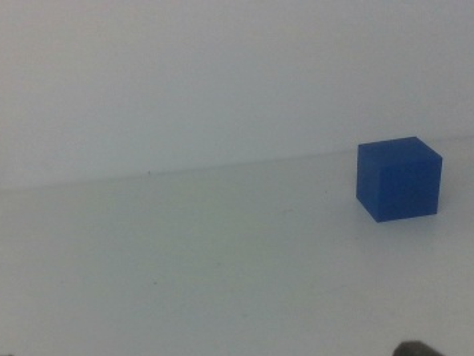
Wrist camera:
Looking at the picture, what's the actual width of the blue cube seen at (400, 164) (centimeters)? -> Approximately 7.0 cm
